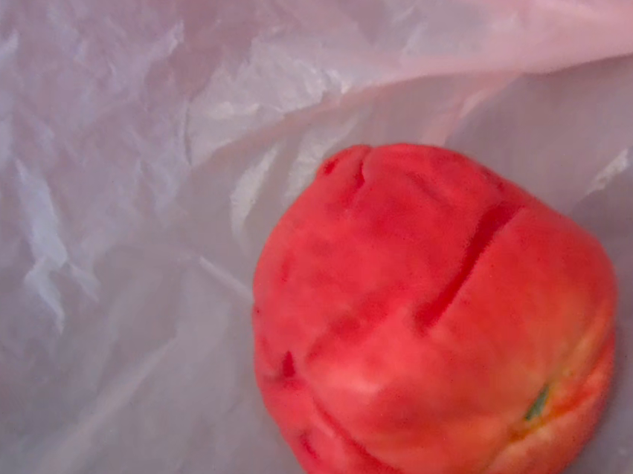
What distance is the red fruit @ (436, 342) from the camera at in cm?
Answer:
7.8 centimetres.
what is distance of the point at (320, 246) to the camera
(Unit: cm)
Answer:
9.7 centimetres.
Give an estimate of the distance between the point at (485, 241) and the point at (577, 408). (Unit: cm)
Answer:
3.3 centimetres.
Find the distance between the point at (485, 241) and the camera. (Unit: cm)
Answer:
8.3 centimetres.
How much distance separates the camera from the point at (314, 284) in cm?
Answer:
9.4 centimetres.
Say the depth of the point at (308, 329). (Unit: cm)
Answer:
9.0 centimetres.
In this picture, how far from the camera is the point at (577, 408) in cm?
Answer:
7.9 centimetres.
